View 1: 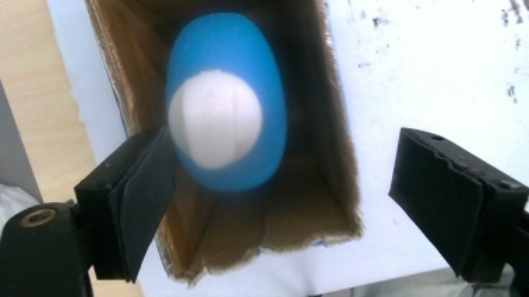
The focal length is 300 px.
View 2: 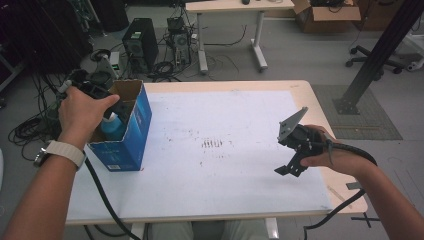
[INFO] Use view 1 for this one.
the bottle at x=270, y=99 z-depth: 13 cm.
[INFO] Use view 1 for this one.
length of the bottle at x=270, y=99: 8 cm.
